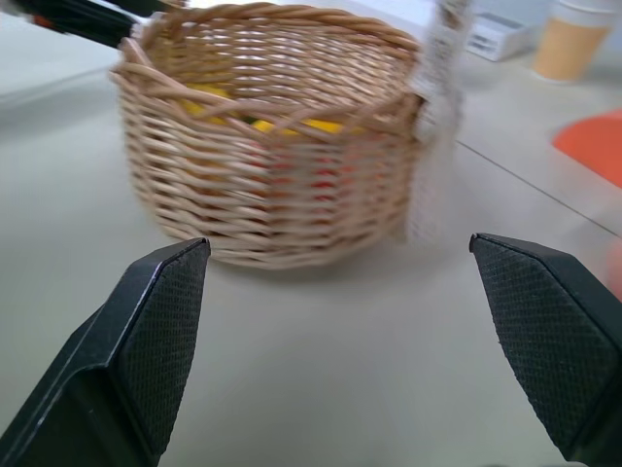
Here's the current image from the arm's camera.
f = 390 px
**Question:** Give me the depth of the basket at 272,137. Answer in a sentence.
**Answer:** The distance from the camera to the basket at 272,137 is 0.161 m.

**Question:** Quick one: the point at 547,300 or the point at 399,164, which is farther out from the camera? Answer in a sentence.
**Answer:** Comparing the point at 547,300 and the point at 399,164, the more distant object is the point at 399,164.

**Question:** In terms of distance from the camera, does the point at 313,208 exceed the point at 606,221?
**Answer:** no

**Question:** Can you measure the point at 606,221 to the basket at 272,137? Answer in a sentence.
**Answer:** Measured in 3D, the distance from the point at 606,221 to the basket at 272,137 is 0.279 m.

**Question:** What distance separates the point at 599,167 from the camera? Answer in a sentence.
**Answer:** By my estimate, the point at 599,167 is 0.330 m from the camera.

